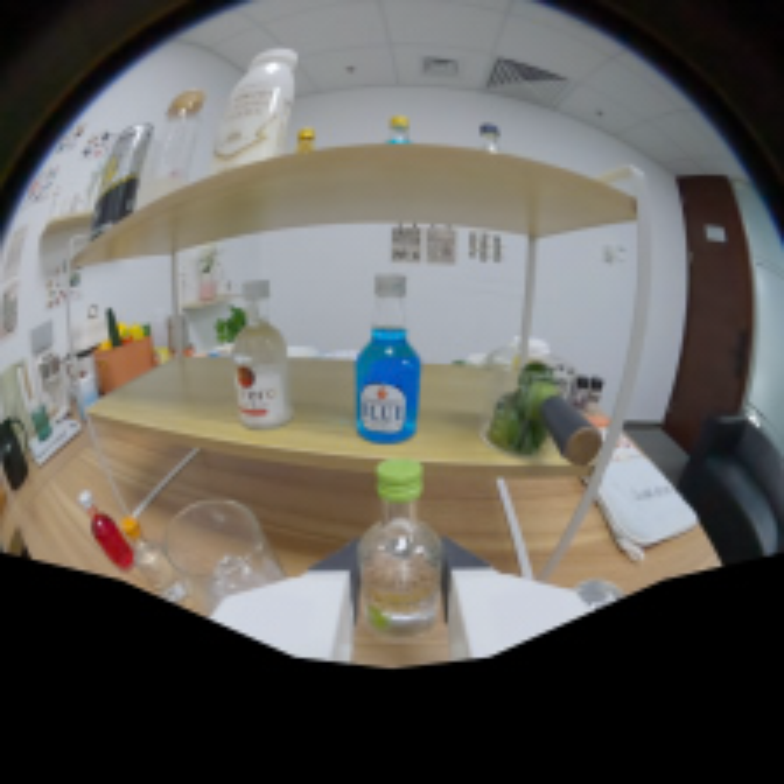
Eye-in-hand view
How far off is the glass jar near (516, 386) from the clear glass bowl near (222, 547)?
~22.0 centimeters

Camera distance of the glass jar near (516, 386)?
~16.7 centimeters

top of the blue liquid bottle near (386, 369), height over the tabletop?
~25.2 centimeters

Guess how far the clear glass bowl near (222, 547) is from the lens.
~16.8 centimeters

